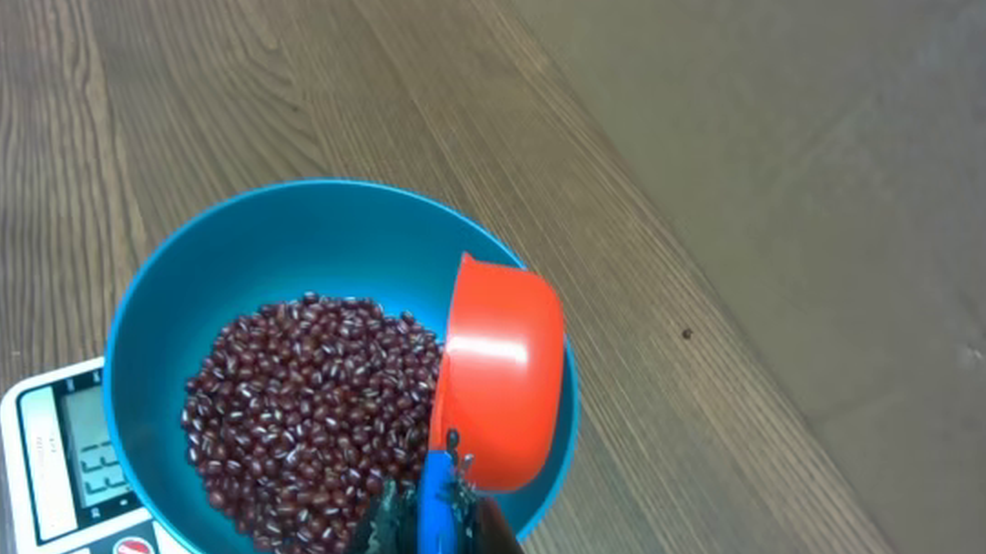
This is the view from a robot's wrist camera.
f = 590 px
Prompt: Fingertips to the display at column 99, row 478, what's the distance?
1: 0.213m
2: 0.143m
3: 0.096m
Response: 1

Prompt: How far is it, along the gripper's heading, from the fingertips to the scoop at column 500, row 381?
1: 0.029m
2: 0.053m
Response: 2

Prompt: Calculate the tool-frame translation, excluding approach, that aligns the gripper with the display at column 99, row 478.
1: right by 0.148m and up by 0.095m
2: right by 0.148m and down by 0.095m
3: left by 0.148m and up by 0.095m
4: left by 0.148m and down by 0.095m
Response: 4

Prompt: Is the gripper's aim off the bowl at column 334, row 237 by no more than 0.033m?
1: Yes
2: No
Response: 2

